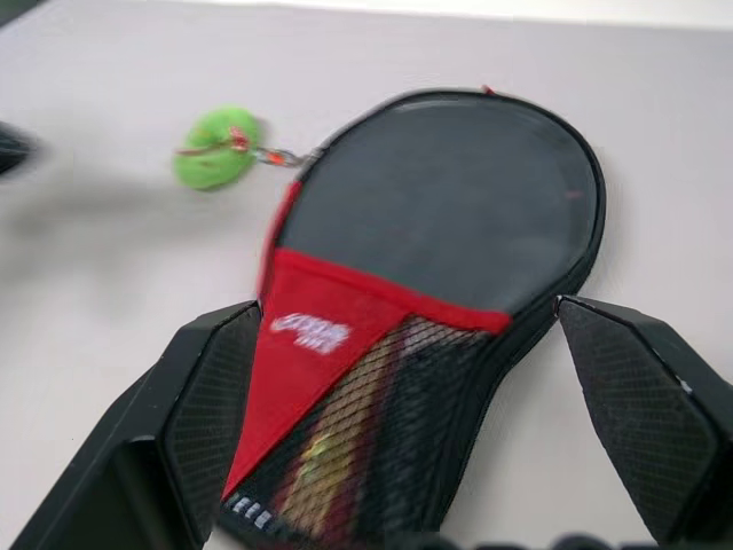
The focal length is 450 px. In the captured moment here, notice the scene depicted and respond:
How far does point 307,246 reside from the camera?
251 mm

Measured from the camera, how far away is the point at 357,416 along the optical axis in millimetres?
185

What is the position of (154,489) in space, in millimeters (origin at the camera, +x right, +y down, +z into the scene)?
(-28, 30, 61)

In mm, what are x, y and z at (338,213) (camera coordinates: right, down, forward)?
(-13, -34, 263)

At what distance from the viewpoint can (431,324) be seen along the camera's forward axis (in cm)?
20.4

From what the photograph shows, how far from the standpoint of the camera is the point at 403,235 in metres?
0.250

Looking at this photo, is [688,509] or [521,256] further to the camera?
[521,256]

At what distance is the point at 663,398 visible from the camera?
6.8 cm

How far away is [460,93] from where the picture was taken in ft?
0.994

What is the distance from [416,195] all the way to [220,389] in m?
0.207

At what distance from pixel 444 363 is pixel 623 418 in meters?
0.114

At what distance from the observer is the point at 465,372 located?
190 mm

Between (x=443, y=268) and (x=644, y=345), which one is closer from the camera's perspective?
(x=644, y=345)

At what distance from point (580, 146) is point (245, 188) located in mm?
216

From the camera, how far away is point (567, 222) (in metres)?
0.236

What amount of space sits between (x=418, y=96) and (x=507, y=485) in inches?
9.64

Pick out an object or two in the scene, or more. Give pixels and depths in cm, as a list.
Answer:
- wooden handle (326,457): 17.9 cm

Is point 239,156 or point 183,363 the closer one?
point 183,363
